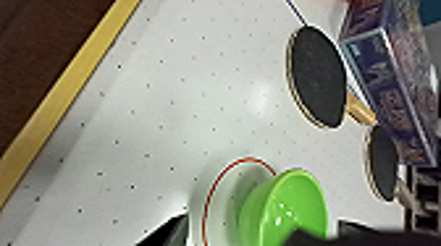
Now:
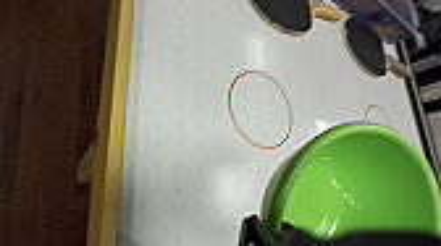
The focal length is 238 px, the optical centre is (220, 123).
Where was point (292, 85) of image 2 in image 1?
hidden
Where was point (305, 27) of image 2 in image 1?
[334, 124]
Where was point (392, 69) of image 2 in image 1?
[399, 196]
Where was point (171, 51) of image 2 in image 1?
[161, 99]
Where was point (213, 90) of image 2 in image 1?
[197, 173]
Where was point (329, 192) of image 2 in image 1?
out of view
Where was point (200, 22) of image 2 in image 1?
[219, 73]
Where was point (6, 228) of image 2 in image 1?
out of view
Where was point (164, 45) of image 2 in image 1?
[153, 87]
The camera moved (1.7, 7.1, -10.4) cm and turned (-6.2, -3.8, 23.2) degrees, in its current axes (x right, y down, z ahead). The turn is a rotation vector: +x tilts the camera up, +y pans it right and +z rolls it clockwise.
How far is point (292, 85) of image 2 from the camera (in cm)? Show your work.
Same point in image 1: hidden, so can't triangulate
Depth by eye ≈ 42.4 cm
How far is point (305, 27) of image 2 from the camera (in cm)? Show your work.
Same point in image 1: (334, 124)
Lens distortion: small
With the camera's turn undone = (334, 124) rotated by (6.2, 3.8, -23.2) degrees = (341, 48)
Disparity in x = 341 − 305 = 36 px
Pixels from centre = 341 − 220 = 121 px
Depth = (focal length × move right − pixels from centre × move ahead) ÷ disparity = (238 × 1.7 − 121 × (-10.4)) ÷ 36 = (404.6 − (-1258.4)) ÷ 36 = 1663 ÷ 36 = 46.2 cm
